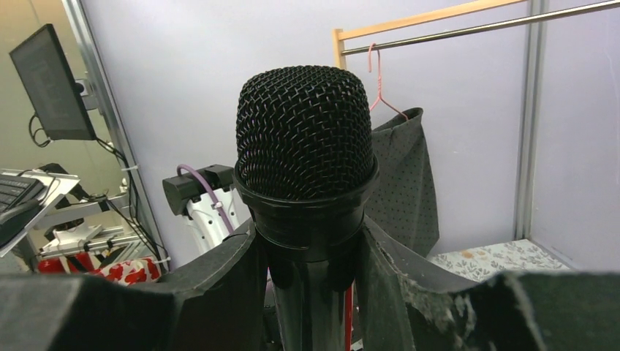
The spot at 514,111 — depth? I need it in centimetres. Approx. 81.9 cm
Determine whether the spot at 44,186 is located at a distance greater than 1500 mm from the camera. Nope
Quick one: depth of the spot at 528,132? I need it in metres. Approx. 0.821 m
